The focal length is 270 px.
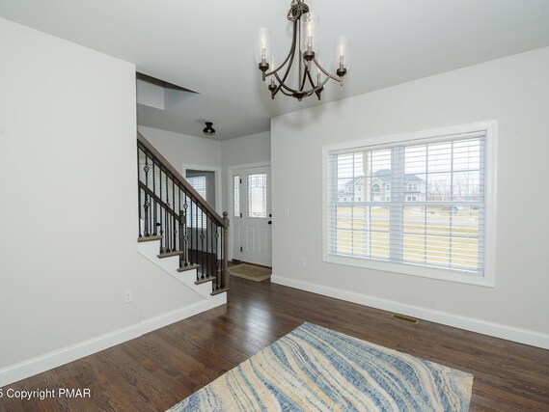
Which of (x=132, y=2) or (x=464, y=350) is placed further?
(x=464, y=350)

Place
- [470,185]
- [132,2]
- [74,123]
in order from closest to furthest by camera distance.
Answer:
1. [132,2]
2. [74,123]
3. [470,185]

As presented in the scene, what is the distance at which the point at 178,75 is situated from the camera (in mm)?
2809

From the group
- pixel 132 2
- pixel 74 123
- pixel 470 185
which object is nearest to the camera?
pixel 132 2

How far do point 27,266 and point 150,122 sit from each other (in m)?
3.09

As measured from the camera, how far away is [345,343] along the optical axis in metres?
2.45

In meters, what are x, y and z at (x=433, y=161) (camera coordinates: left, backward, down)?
(-1.73, -2.93, -0.48)

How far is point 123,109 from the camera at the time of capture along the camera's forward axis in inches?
99.1

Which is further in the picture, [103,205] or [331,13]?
[103,205]

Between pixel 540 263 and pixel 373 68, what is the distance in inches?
92.5

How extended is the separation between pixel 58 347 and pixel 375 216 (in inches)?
133

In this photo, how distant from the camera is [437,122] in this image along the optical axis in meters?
2.84

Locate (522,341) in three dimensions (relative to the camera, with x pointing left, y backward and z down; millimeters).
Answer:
(-2261, -2453, 1231)

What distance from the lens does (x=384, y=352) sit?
231 centimetres

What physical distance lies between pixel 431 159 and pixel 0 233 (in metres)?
3.87

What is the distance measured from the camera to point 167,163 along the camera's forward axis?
2831mm

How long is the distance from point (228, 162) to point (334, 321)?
13.3 ft

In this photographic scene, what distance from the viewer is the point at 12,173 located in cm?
199

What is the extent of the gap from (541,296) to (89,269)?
13.0 ft

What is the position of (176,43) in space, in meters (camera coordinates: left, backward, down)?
(0.82, -2.26, -1.35)

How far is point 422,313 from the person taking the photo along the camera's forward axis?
9.75ft

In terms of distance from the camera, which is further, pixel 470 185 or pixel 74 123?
pixel 470 185

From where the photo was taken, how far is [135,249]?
262 centimetres
